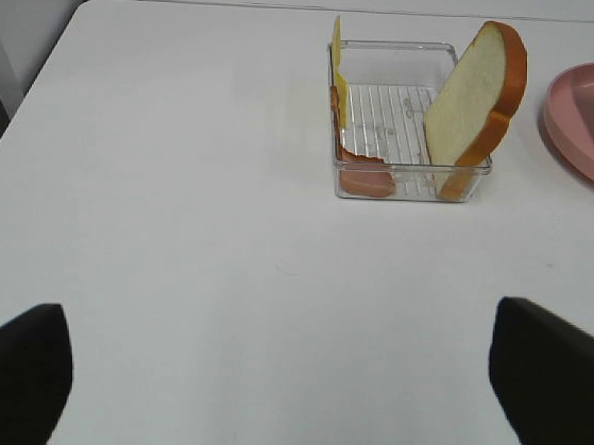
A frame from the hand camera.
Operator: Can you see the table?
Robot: yes
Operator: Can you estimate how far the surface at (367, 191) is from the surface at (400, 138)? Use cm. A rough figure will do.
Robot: 10 cm
